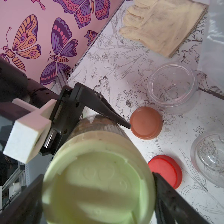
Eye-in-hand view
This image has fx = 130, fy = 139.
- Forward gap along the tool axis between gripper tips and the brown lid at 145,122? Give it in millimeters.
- 221 millimeters
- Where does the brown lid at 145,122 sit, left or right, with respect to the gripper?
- Right
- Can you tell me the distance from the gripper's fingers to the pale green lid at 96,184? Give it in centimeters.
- 1.3 centimeters
